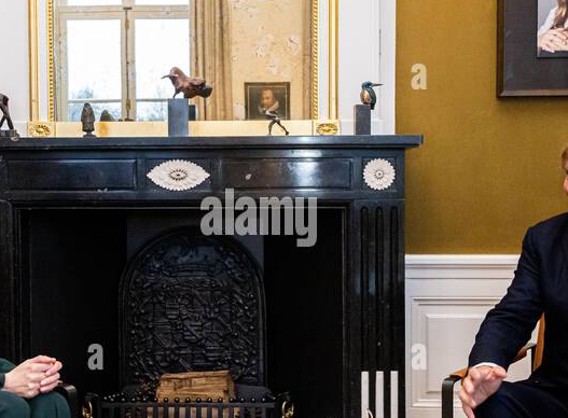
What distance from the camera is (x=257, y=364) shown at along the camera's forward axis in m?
4.00

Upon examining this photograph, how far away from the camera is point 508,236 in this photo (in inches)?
162

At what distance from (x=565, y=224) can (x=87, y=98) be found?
193cm

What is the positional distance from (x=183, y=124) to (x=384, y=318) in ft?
3.31

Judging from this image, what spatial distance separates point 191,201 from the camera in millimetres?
3587

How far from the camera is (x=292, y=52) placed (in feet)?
13.0

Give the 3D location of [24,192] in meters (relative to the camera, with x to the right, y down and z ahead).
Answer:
(-0.91, -0.06, 3.55)

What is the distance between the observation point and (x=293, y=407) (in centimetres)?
392

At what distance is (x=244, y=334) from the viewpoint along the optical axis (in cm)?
400

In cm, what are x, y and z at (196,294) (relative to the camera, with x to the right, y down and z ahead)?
(-35, 34, 400)

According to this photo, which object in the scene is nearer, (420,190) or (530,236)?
(530,236)

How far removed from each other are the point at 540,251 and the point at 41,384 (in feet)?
4.72

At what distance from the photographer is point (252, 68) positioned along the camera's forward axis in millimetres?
3965

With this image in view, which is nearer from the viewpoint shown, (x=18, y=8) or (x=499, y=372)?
(x=499, y=372)

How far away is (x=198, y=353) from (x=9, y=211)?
0.95m

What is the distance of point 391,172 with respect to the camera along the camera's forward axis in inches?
141

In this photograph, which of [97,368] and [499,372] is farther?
[97,368]

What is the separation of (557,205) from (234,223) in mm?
1348

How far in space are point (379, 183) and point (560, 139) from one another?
925 mm

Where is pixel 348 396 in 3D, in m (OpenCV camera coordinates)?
(0.23, 0.67, 3.58)

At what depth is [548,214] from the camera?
408 centimetres
